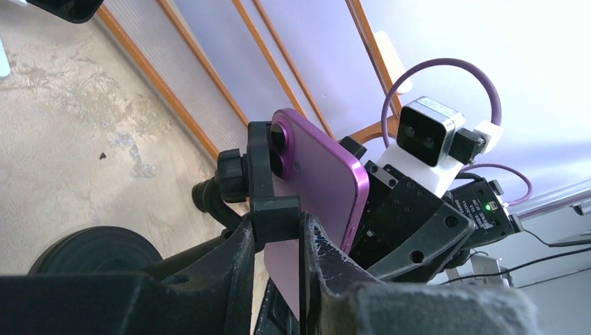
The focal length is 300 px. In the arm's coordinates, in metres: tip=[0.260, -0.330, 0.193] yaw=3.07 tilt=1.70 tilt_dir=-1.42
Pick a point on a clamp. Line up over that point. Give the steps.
Clamp: pixel (263, 171)
Going straight down, the gripper lands at: (52, 329)
Offset right in the image ≈ -0.025 m (as if seen from straight overhead; perspective puts the point's pixel right of the landing spot)
Offset up in the image ≈ 0.008 m
Image right, in the arm's axes = (cos(yaw), sin(yaw)) = (cos(3.07), sin(3.07)) = (-0.997, 0.072)
Image up, in the arm's axes = (-sin(yaw), cos(yaw)) = (-0.072, -0.997)
Move = offset right * image right + offset up * image up = -0.025 * (-0.997, 0.072) + 0.008 * (-0.072, -0.997) = (0.024, -0.010) m
New position = tip + move = (0.260, -0.330) + (0.024, -0.010) = (0.284, -0.340) m
Length of the move = sqrt(0.024^2 + (-0.010)^2) = 0.026 m
Lined up before moving (within 0.02 m)? 0.026 >= 0.02, so no
